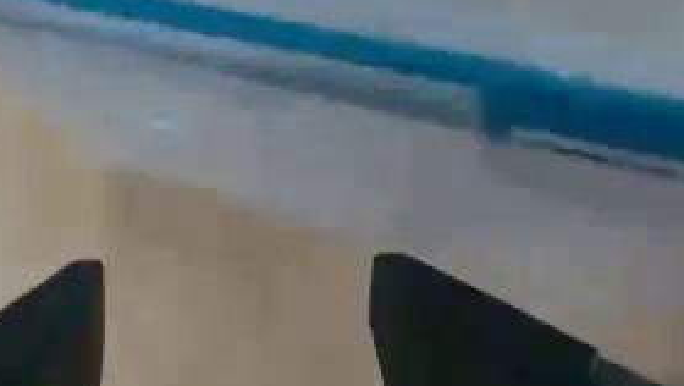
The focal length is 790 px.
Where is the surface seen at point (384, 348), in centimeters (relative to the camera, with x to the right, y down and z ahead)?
(0.5, 2.0, 10.9)

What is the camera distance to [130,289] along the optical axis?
167 millimetres

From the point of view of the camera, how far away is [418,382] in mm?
97

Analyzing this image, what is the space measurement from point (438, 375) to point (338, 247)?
0.079m

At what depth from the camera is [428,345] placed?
0.094 meters

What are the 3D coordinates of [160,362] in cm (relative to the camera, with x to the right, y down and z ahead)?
(-3.7, 3.4, 15.7)

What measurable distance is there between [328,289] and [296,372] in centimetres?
1.9

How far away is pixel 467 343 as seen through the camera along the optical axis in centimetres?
8.5

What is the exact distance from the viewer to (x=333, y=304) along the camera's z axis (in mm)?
162

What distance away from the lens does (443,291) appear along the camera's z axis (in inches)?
3.76

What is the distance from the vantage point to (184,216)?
177mm

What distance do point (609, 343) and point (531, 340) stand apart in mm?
76

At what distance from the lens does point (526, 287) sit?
162mm

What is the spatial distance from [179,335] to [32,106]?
8.6 cm

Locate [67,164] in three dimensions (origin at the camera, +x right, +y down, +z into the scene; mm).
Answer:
(-69, -7, 190)

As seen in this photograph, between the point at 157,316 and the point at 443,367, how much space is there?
0.088 m

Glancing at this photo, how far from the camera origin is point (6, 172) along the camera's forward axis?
191 millimetres
